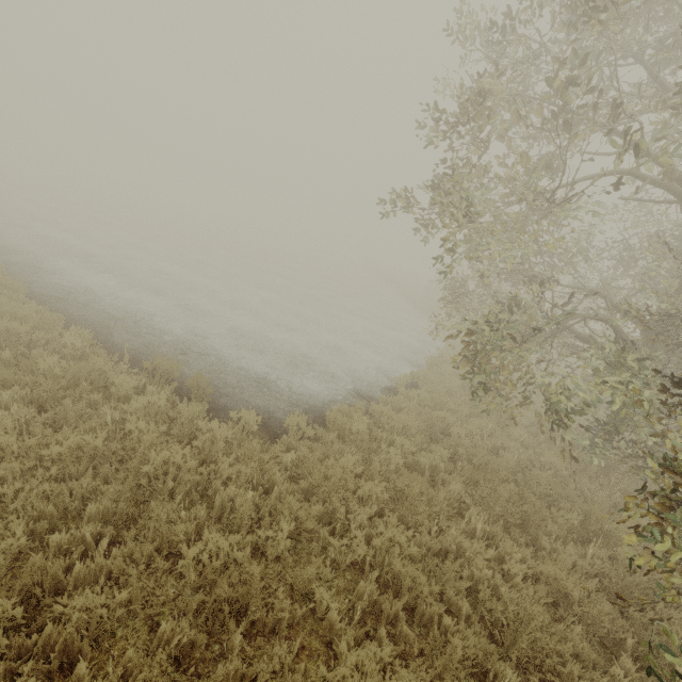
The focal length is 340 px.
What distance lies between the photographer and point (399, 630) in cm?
385

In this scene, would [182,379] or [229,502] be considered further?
[182,379]

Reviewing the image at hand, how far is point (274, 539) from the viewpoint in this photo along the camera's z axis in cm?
430

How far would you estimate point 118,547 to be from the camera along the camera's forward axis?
3838 mm

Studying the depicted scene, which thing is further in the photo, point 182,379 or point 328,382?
point 328,382

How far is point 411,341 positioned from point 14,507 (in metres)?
15.9

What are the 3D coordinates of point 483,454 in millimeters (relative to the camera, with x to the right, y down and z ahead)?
(3052, 2435, 7316)

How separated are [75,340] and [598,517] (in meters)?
10.6

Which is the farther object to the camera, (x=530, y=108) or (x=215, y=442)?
(x=530, y=108)

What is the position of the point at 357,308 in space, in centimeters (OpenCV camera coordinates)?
(113, -223, 2338)

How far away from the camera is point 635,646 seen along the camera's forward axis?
427cm

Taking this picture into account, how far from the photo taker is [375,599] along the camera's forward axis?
396 cm

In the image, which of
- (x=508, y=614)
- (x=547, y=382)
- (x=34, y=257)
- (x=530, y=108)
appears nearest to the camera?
(x=508, y=614)

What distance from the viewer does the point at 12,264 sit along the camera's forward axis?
1095 centimetres

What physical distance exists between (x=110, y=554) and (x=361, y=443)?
12.8 feet

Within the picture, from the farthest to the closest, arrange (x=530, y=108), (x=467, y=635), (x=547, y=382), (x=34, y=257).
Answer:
(x=34, y=257) > (x=530, y=108) > (x=547, y=382) > (x=467, y=635)

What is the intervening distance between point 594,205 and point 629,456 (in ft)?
15.6

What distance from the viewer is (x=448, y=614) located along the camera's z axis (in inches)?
167
